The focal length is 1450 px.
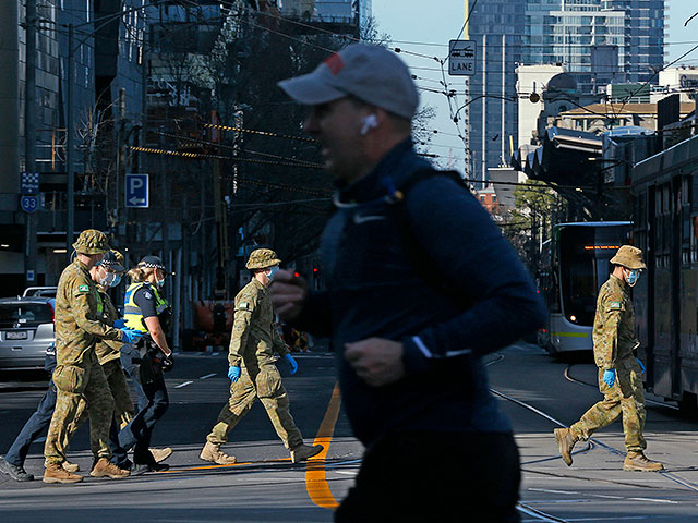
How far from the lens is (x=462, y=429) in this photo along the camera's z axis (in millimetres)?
3410

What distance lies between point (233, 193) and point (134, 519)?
5389 cm

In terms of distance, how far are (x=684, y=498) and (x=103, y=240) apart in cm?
512

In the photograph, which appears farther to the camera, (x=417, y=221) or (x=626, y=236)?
(x=626, y=236)

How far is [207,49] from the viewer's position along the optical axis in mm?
63562

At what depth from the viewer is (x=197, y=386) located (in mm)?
25297

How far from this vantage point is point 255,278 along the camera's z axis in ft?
43.3

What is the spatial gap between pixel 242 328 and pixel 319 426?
4.12 m

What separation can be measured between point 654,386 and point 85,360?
892 centimetres

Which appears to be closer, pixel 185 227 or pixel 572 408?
pixel 572 408

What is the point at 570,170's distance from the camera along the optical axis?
77250 millimetres

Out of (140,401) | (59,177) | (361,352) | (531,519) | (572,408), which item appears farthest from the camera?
(59,177)

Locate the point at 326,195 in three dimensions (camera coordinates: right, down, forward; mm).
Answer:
(-952, -2811, 61875)

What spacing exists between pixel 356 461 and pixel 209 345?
120 ft

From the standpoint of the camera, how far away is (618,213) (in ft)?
218

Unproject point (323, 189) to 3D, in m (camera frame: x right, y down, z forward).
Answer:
(-1.10, -3.11, 62.28)

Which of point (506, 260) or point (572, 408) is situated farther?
point (572, 408)

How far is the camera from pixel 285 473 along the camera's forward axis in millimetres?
12078

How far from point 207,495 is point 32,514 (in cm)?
145

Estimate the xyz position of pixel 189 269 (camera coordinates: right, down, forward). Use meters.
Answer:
(-7.25, 0.37, 65.88)

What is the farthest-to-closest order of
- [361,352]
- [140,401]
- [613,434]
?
[613,434] → [140,401] → [361,352]

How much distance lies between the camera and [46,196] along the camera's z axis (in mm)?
54125

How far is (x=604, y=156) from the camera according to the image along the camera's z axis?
67000 millimetres
